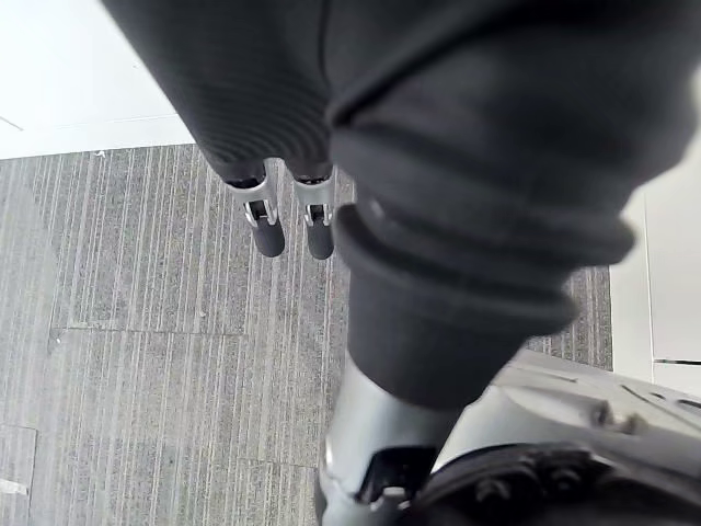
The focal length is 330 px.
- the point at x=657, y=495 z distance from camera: 70 millimeters.
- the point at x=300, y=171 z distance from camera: 110 millimeters.
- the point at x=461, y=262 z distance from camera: 55 millimeters.
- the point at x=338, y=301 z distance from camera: 540 millimeters.
